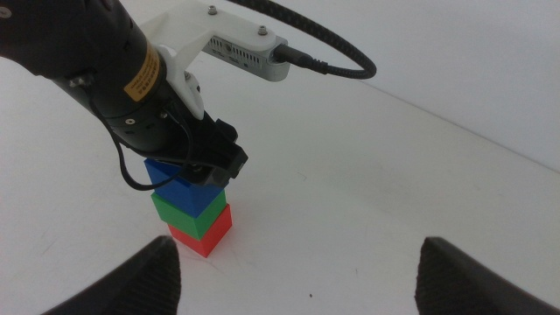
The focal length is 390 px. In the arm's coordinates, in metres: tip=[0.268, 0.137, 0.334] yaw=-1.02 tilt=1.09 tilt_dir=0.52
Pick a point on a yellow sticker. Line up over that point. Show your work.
Yellow sticker: at (143, 72)
Going straight down, the gripper lands: below the picture
Error right in the picture: about -0.077 m
Error up in the picture: about 0.119 m
Picture right, in the arm's axes = (cos(yaw), sin(yaw)) = (cos(-1.02), sin(-1.02)) = (0.523, -0.852)
Picture up, in the arm's axes = (-sin(yaw), cos(yaw)) = (0.852, 0.523)
Move = error right * picture right + error up * picture up = -0.077 * (0.523, -0.852) + 0.119 * (0.852, 0.523) = (0.061, 0.128) m
Goal = tip + move = (0.268, 0.137) + (0.061, 0.128) = (0.329, 0.265) m
Distance to move = sqrt(0.061^2 + 0.128^2) = 0.142 m
Already lined up (within 0.02 m)? 0.142 >= 0.02, so no
